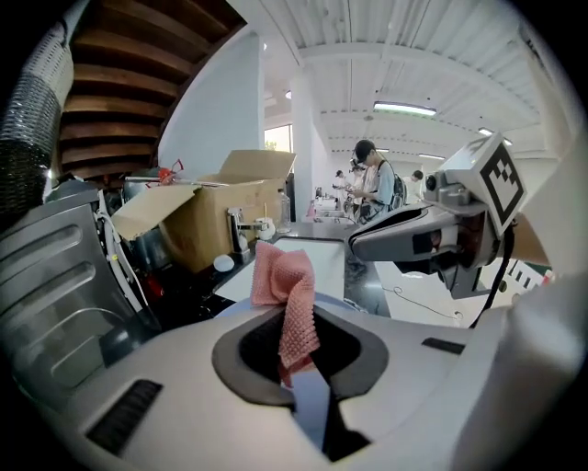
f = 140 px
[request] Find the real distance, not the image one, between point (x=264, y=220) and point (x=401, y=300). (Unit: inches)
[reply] 21.8 inches
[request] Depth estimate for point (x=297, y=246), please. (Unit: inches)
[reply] 22.9 inches
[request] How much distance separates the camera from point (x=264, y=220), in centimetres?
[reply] 59.7 centimetres
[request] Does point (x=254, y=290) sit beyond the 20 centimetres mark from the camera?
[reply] no
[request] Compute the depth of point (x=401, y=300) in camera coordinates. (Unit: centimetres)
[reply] 25.4 centimetres
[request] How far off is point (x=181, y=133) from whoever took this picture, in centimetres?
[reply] 104.8 centimetres
